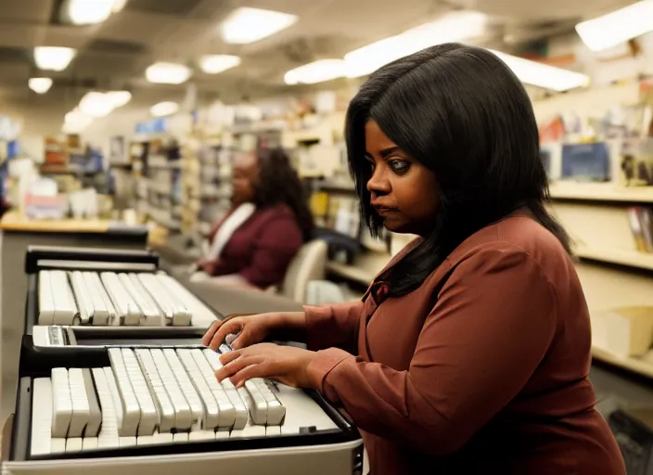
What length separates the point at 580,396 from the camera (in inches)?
41.5

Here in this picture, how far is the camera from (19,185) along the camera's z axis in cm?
554

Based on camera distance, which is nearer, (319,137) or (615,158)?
(615,158)

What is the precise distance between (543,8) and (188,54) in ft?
15.1

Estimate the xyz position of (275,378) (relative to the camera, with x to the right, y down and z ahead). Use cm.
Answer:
(-8, 22, 102)

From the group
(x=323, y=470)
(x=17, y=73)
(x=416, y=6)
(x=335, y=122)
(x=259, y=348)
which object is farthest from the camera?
(x=17, y=73)

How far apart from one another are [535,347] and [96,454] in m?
0.60

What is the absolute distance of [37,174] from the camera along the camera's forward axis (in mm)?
6895

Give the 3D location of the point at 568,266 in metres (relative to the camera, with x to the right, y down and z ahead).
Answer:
(0.38, 0.05, 1.01)

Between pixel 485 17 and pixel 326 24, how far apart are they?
167 centimetres

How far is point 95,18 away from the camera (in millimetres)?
6070

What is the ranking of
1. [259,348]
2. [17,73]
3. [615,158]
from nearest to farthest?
[259,348], [615,158], [17,73]

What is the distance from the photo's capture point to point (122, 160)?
802 cm

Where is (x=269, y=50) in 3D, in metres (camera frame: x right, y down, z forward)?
(-0.62, -2.02, 6.98)

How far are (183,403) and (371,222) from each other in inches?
25.2

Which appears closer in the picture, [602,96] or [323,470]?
[323,470]

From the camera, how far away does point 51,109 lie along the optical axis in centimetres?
784

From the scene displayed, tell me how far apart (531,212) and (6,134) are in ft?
24.7

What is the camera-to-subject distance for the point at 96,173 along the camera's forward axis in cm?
732

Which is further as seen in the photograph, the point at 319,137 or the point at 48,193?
the point at 319,137

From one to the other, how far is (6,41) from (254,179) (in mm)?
4215

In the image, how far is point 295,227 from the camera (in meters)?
4.45

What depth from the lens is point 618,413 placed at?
2643mm
